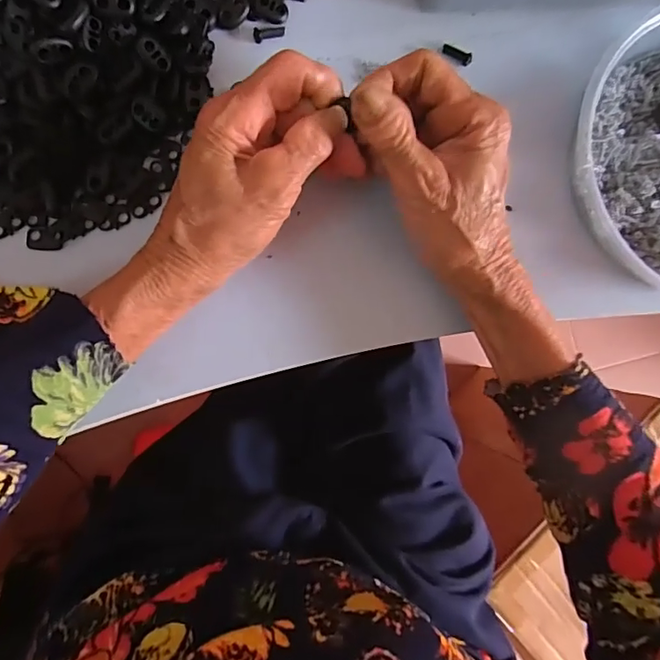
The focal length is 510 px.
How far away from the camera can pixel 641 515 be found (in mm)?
271

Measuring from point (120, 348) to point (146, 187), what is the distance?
9.5 cm

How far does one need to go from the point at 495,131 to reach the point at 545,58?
128 mm

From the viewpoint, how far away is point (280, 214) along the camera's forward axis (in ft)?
0.777

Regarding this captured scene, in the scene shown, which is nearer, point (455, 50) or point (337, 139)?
point (337, 139)

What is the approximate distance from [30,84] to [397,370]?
31.5 cm

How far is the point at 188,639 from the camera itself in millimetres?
329

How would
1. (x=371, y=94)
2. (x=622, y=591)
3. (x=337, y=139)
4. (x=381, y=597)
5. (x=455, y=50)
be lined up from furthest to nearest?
(x=381, y=597)
(x=455, y=50)
(x=622, y=591)
(x=337, y=139)
(x=371, y=94)

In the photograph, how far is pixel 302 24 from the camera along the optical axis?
0.295 metres

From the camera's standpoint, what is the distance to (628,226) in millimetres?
315

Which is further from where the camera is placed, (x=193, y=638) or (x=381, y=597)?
(x=381, y=597)

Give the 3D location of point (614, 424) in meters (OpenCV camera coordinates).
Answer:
(0.144, 0.047, 0.272)

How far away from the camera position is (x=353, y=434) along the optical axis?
427 millimetres

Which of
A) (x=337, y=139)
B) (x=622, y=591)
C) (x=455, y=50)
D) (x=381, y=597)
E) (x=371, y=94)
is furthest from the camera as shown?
(x=381, y=597)

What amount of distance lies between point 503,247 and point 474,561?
29.1 centimetres

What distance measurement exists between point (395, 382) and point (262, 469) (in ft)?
0.425

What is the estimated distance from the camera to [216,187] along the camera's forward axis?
0.224m

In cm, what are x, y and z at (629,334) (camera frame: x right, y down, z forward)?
(72.6, 0.7, 128.5)

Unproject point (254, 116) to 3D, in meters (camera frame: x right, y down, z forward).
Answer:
(-0.035, -0.098, 0.226)

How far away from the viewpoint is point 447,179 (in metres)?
0.240

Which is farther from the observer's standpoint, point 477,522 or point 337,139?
point 477,522

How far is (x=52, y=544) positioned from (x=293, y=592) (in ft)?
1.713

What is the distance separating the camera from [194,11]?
0.888 feet
